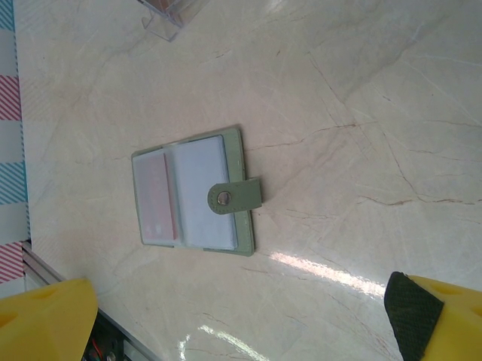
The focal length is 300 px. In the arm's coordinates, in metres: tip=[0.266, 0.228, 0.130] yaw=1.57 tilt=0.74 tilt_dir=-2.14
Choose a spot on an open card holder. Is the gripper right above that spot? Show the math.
Open card holder: at (203, 180)
Spot straight below the gripper: (358, 222)
Error right in the picture ≈ -0.130 m
Error up in the picture ≈ 0.022 m
Picture right, in the arm's axes = (cos(yaw), sin(yaw)) = (cos(1.57), sin(1.57)) = (0.001, 1.000)
Picture up, in the arm's axes = (-sin(yaw), cos(yaw)) = (-1.000, 0.001)
Move = error right × picture right + error up × picture up = -0.130 × (0.001, 1.000) + 0.022 × (-1.000, 0.001) = (-0.022, -0.130) m
Goal = tip + move = (0.266, 0.228) + (-0.022, -0.130) = (0.244, 0.098) m
Distance to move = √((-0.022)² + (-0.130)²) = 0.132 m
Lined up (within 0.02 m)? 0.132 ≥ 0.02, so no
